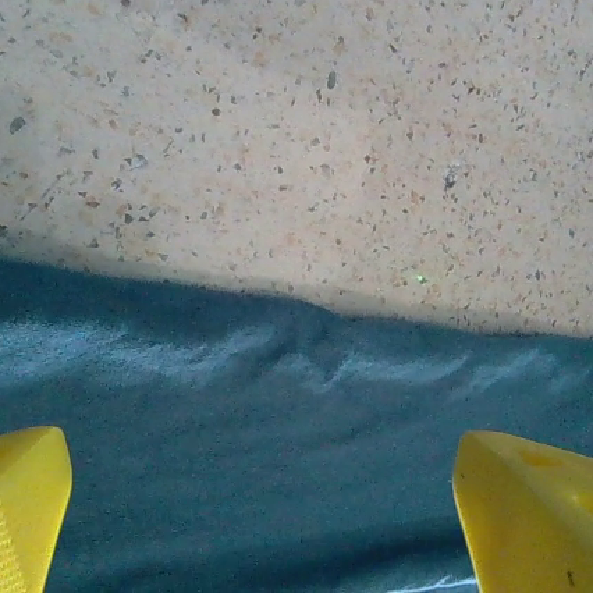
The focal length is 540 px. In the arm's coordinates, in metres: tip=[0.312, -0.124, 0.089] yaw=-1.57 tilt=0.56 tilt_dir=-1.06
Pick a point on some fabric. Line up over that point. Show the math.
Fabric: pixel (263, 443)
Where the gripper would land: (151, 342)
Error right in the image ≈ 0.040 m
Error up in the image ≈ -0.046 m
Image right, in the arm's axes = (cos(yaw), sin(yaw)) = (cos(-1.57), sin(-1.57)) = (0.001, -1.000)
Image up, in the arm's axes = (-sin(yaw), cos(yaw)) = (1.000, 0.001)
Move = error right · image right + error up · image up = 0.040 · (0.001, -1.000) + (-0.046) · (1.000, 0.001) = (-0.046, -0.040) m
New position = tip + move = (0.312, -0.124) + (-0.046, -0.040) = (0.266, -0.164) m
Length of the move = √((-0.046)² + (-0.040)²) = 0.061 m
Lined up to begin with (within 0.02 m)? 0.061 ≥ 0.02, so no
